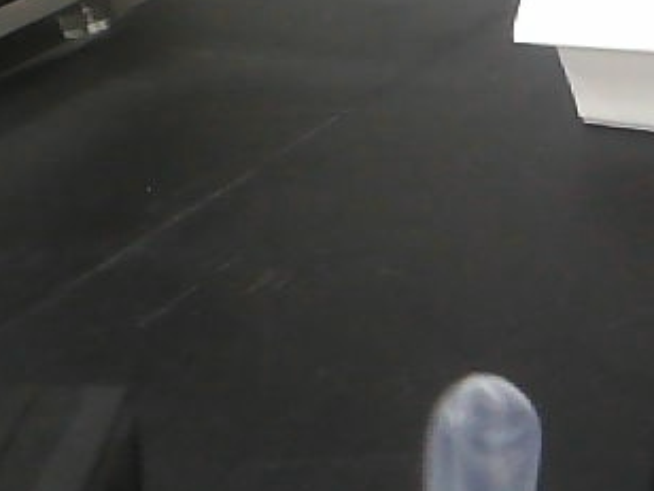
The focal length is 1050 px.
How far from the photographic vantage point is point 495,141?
1.663 feet

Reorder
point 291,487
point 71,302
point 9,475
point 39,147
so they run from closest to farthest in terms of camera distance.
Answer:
point 9,475 < point 291,487 < point 71,302 < point 39,147

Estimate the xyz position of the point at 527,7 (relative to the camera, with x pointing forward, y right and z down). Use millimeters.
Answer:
(467, 91, -108)

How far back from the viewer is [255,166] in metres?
0.57

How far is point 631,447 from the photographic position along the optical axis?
30.4 centimetres

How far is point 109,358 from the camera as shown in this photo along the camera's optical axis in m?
0.43

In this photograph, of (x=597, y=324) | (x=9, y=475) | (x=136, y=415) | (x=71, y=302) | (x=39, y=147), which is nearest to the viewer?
(x=9, y=475)

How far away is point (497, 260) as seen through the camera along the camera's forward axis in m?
0.41

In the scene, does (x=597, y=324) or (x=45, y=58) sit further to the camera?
(x=45, y=58)

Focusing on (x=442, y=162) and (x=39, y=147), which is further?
(x=39, y=147)

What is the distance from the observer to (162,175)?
1.938 feet

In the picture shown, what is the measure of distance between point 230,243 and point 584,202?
6.52 inches

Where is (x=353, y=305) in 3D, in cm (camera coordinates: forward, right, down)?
(41.6, 1.1, 2.4)

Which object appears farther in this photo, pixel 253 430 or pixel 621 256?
pixel 621 256

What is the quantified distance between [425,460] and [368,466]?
0.02m

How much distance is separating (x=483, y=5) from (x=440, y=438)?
61.6cm

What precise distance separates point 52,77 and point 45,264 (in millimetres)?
332

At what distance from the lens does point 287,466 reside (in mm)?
342

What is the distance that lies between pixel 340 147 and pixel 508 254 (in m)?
0.17

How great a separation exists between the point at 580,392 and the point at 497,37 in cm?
35.2

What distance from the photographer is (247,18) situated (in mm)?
824

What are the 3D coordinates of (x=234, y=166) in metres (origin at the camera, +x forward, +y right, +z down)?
(0.574, -0.050, -0.043)

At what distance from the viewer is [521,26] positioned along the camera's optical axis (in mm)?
469
